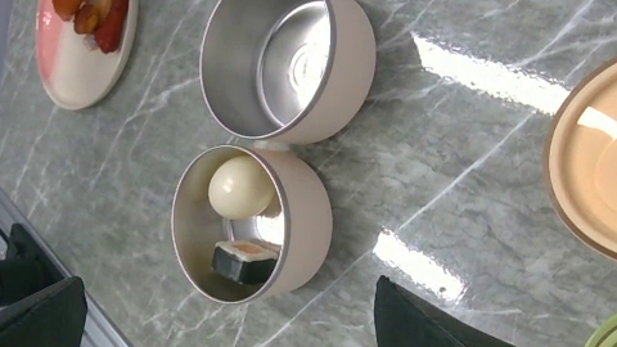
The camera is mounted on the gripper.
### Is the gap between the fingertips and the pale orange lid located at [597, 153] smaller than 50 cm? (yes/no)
yes

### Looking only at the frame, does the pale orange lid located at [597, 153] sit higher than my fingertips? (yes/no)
yes

